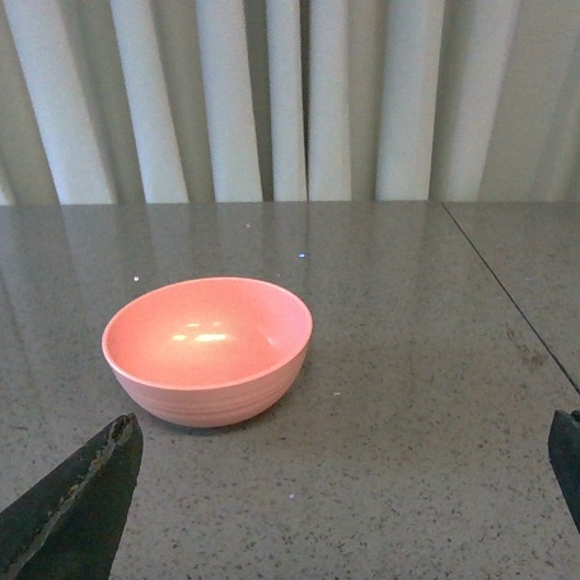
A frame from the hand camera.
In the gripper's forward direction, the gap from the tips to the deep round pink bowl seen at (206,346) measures 0.247 meters.
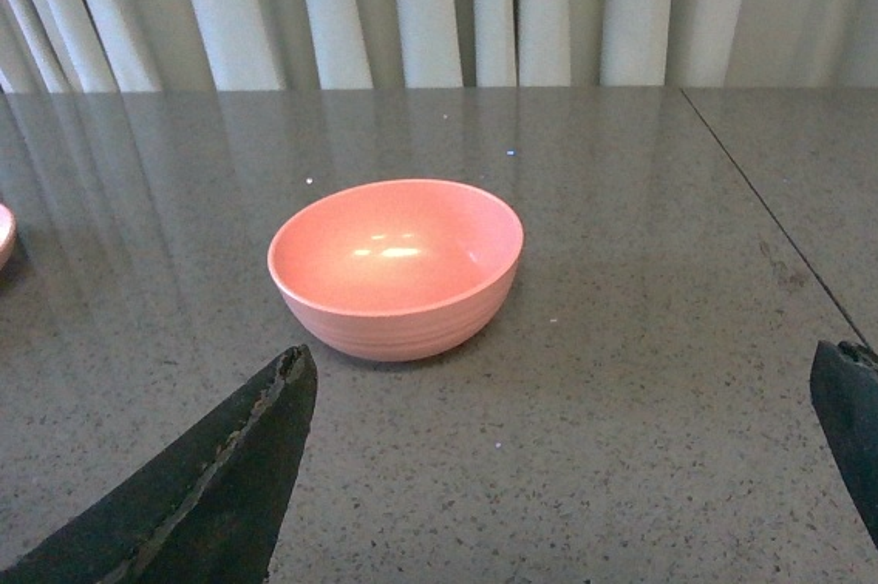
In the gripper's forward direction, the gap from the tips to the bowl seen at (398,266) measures 0.245 meters.
